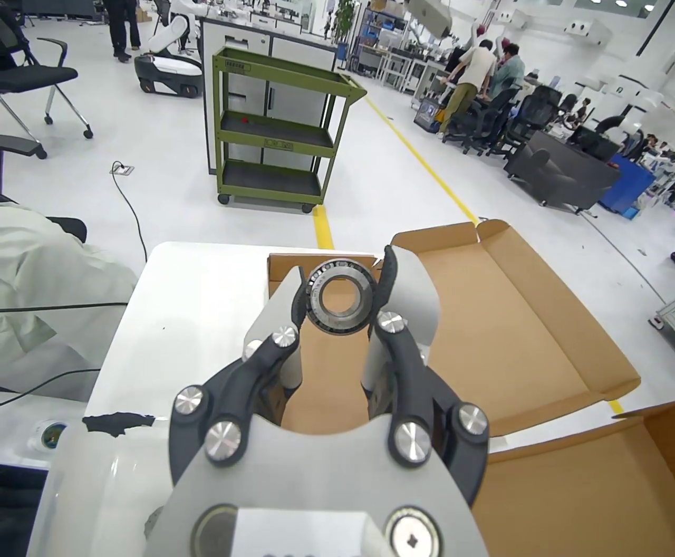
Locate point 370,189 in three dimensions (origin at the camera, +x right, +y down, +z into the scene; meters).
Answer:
(0.310, -0.586, 1.889)

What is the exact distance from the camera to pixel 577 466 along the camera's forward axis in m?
0.217

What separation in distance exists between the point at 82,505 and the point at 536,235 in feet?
8.844

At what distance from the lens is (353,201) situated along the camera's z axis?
5.713ft

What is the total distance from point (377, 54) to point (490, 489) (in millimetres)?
5551

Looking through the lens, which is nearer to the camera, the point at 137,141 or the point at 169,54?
the point at 137,141

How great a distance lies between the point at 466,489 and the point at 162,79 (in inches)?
124.91

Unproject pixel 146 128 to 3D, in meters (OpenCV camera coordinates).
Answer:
(-1.403, -1.062, 1.868)

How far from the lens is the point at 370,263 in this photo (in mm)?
486

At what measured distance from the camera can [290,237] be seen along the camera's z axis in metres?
1.402

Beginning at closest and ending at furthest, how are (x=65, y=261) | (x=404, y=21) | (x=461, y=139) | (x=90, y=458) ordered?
(x=90, y=458), (x=65, y=261), (x=461, y=139), (x=404, y=21)

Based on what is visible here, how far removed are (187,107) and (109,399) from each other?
109.57 inches

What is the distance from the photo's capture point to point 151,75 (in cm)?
213.3

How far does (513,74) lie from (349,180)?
228.8 centimetres

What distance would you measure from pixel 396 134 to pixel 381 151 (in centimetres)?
65.1

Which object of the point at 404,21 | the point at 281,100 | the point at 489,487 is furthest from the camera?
the point at 404,21

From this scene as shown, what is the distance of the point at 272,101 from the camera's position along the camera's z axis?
1357 mm

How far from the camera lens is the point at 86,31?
345.5 centimetres

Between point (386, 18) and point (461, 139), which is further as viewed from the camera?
point (386, 18)

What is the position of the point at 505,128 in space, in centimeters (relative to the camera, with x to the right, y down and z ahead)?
(210.1, -163.7, 283.6)

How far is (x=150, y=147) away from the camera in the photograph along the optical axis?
171.1 centimetres

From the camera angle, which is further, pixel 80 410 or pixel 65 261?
pixel 80 410

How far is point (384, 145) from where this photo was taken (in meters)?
2.542
